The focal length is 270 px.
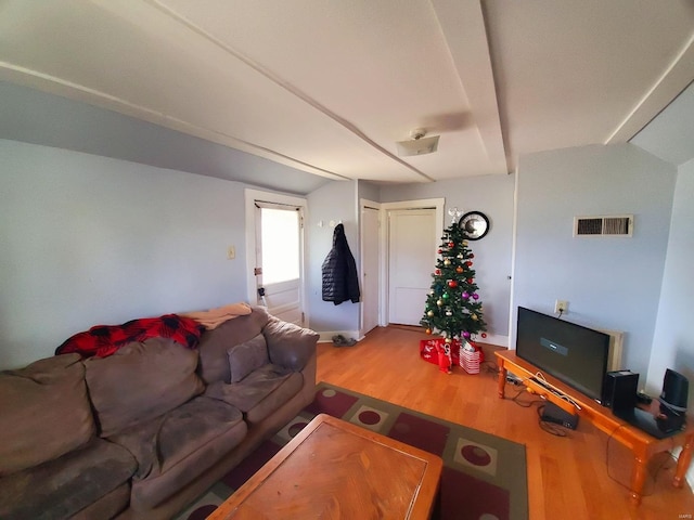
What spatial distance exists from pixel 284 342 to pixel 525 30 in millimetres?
2364

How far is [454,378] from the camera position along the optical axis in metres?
2.77

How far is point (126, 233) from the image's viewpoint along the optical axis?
1996mm

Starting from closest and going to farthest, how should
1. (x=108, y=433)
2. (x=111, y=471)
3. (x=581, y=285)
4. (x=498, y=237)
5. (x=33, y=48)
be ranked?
(x=33, y=48) → (x=111, y=471) → (x=108, y=433) → (x=581, y=285) → (x=498, y=237)

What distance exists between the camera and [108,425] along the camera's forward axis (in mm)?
1498

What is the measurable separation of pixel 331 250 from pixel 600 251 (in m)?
2.68

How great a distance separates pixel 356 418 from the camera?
2143mm

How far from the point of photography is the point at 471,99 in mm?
1473

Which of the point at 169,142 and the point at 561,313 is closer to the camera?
the point at 169,142

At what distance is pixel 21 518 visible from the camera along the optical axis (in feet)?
3.41

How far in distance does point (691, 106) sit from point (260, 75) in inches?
88.8

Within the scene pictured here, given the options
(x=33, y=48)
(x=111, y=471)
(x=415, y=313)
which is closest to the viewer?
(x=33, y=48)

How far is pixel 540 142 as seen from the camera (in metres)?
2.22

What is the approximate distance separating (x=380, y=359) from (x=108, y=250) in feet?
9.06

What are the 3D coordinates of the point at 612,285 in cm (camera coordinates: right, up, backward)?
(221, -21, -224)

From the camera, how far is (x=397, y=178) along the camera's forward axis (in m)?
3.55

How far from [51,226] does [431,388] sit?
3.15 m

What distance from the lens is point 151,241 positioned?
2143mm

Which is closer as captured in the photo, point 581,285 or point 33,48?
point 33,48

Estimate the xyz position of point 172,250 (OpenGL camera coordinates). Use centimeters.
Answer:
(-148, 8, -229)

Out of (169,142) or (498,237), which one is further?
(498,237)

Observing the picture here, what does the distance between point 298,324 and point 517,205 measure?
9.49 feet

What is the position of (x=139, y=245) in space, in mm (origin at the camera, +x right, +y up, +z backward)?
(-1599, 113, -2070)
